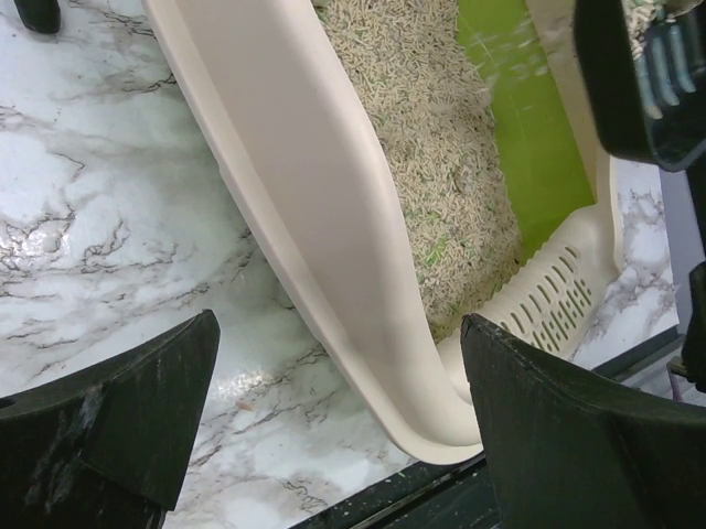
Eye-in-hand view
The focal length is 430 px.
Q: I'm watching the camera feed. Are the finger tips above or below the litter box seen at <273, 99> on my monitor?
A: below
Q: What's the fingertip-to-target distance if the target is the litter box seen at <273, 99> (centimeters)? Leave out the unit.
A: 9.6
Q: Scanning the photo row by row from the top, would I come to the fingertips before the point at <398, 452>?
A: yes
